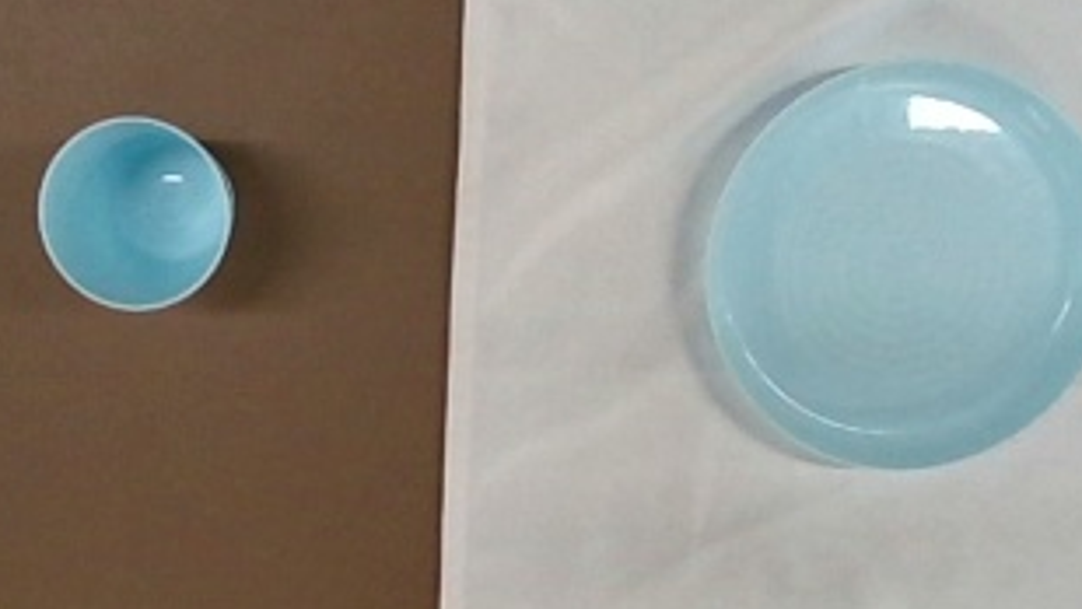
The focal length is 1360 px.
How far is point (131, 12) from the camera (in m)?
0.604
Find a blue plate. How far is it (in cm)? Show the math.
Pixel: (908, 267)
Endpoints: (905, 64), (905, 467)
Span in the image = 467 - 64 = 403 px
Actual span ≈ 18.2 cm
Depth = focal length × actual span / span in the image = 1360 × 18.2 / 403 = 61.4 cm
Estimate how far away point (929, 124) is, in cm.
60.1
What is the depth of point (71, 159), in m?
0.560
